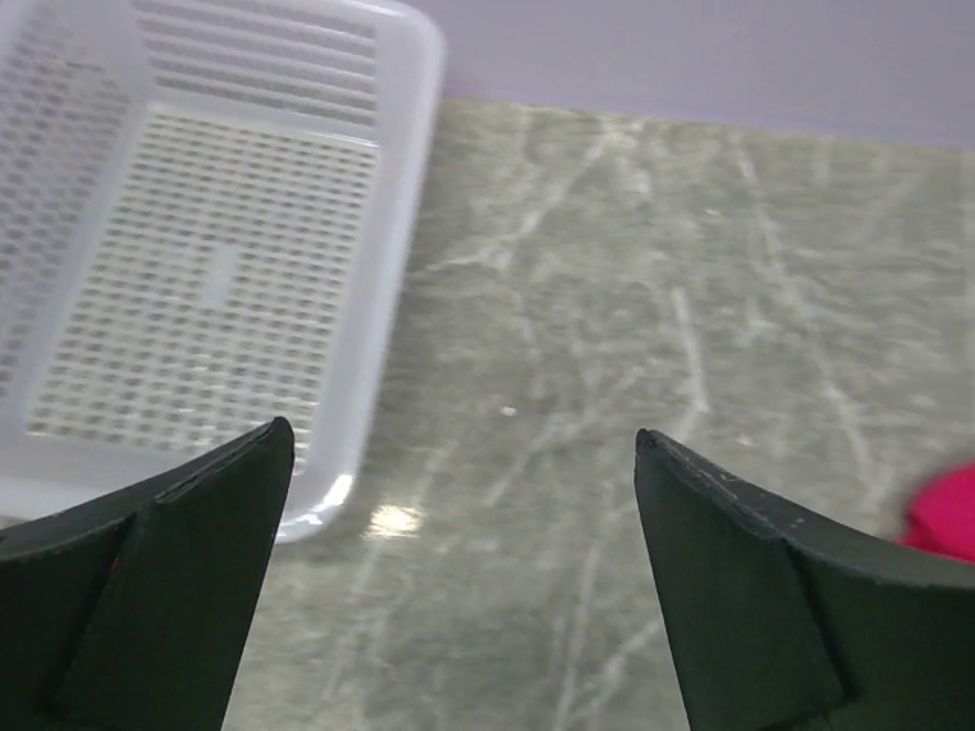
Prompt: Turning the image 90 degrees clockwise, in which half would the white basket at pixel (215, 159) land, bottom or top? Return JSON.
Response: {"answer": "top"}

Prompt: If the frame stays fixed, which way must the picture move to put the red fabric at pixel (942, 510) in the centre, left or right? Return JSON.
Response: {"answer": "left"}

